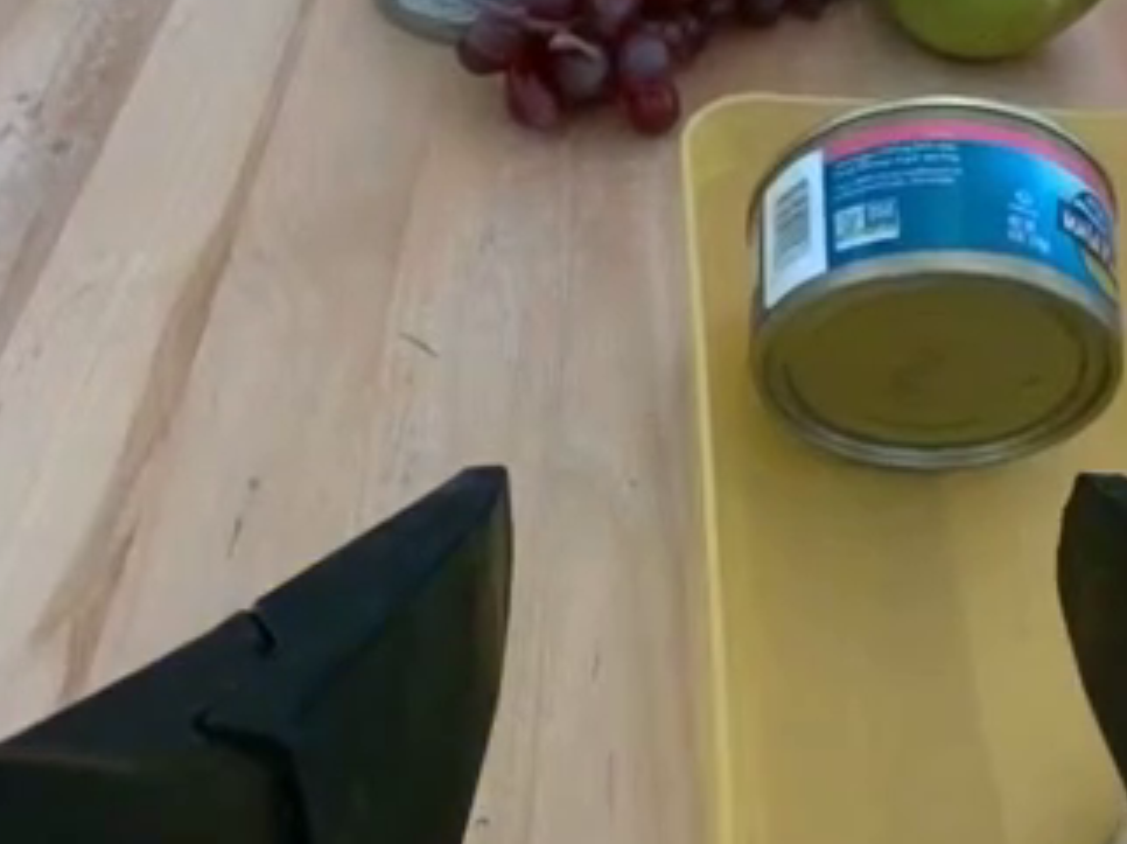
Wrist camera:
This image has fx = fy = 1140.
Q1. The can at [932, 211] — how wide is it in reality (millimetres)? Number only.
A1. 74

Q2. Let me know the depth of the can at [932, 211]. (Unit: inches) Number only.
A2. 8.9

